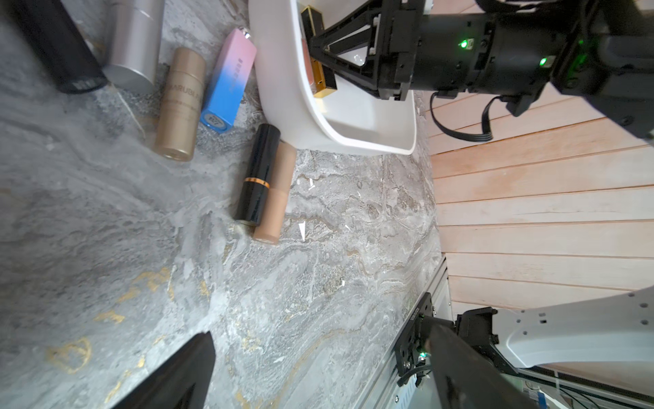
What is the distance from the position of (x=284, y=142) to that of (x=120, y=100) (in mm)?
108

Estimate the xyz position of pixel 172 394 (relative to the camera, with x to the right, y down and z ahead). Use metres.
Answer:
(-0.045, 0.053, 0.070)

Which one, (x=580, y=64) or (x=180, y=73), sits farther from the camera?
(x=580, y=64)

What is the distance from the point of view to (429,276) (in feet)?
1.817

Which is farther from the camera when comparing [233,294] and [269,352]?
[269,352]

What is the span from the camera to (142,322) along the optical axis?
12.9 centimetres

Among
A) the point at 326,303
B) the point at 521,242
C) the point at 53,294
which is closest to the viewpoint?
the point at 53,294

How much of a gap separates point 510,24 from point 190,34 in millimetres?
235

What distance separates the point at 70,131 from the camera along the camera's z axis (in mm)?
113

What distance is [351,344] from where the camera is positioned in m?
0.285

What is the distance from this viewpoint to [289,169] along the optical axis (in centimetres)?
19.7

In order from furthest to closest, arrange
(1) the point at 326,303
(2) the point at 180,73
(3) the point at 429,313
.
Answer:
(3) the point at 429,313
(1) the point at 326,303
(2) the point at 180,73

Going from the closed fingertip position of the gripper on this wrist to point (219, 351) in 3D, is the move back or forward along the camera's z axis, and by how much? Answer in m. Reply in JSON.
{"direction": "forward", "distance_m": 0.065}

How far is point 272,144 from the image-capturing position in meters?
0.186

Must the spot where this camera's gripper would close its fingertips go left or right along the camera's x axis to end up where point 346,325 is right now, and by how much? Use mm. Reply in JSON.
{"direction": "right", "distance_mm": 30}

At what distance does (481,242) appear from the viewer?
625mm

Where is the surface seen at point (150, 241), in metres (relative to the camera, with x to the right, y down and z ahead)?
(-0.100, 0.018, 0.135)

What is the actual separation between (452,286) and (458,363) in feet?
2.388

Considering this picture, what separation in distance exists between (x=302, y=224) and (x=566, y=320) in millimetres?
371

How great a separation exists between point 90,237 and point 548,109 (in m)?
0.767

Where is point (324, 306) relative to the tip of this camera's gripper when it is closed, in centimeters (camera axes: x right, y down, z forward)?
(0.3, 4.9, 15.5)

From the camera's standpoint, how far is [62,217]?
108 mm

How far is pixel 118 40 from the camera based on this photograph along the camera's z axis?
117 millimetres

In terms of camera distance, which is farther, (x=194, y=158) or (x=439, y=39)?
(x=439, y=39)

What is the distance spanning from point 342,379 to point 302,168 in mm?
231

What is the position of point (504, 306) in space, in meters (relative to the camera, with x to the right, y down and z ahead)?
(0.499, 0.248, 0.620)

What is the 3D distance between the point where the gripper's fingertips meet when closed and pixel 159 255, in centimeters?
10.9
